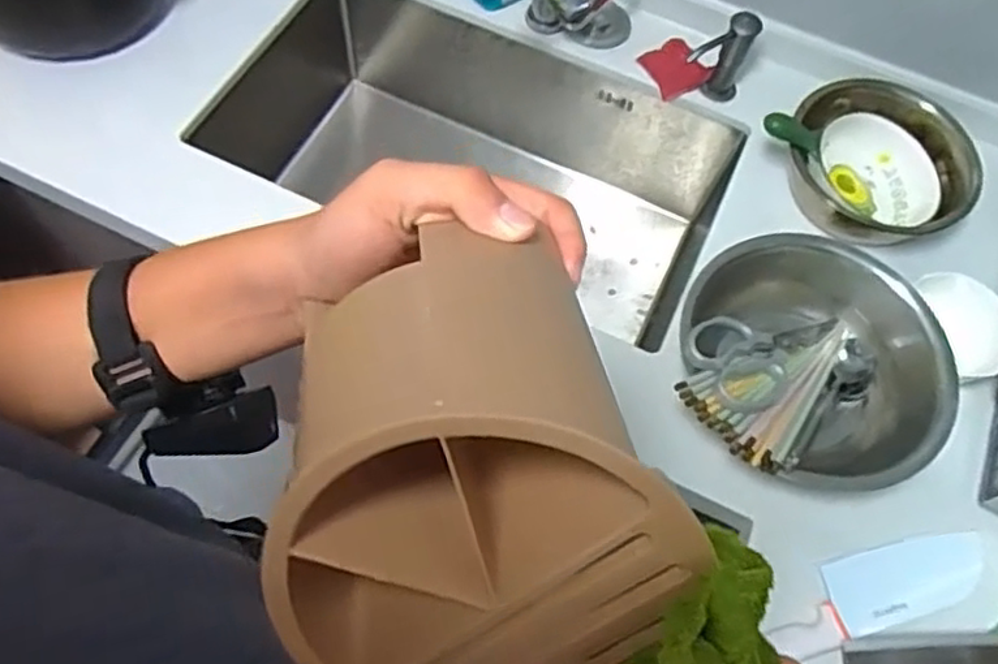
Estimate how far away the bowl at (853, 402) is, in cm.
77.7
